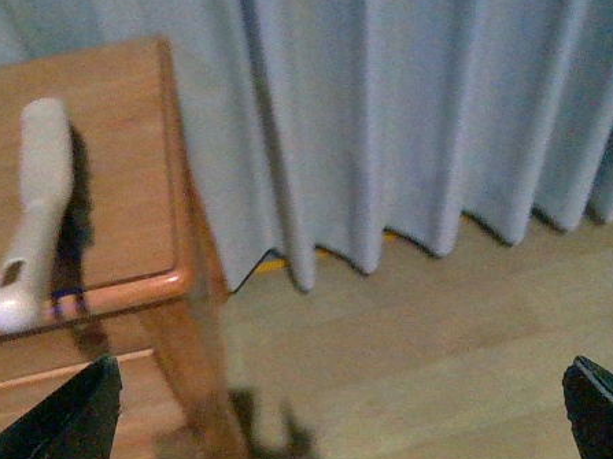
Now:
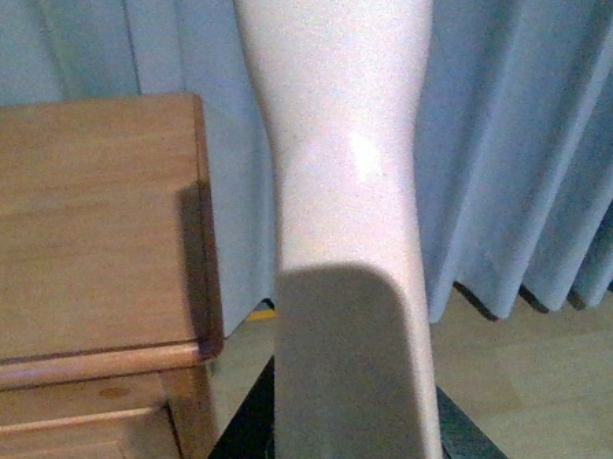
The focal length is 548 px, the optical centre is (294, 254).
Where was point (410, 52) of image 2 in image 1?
moved
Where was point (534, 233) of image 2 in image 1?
[540, 149]
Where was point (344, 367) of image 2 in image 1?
moved
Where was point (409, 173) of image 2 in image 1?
moved
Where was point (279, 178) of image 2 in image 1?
moved
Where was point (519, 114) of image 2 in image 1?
[509, 19]
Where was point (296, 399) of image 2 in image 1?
moved
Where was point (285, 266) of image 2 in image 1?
moved
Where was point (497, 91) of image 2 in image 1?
out of view
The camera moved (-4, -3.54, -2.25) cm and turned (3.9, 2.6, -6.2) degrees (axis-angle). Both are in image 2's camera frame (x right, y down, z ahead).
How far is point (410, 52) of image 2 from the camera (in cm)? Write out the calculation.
Same point in image 1: it moved, so can't triangulate
Depth by eye: about 8.9 cm
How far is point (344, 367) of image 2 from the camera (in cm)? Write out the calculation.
Same point in image 1: it moved, so can't triangulate
Depth by eye: about 7.1 cm
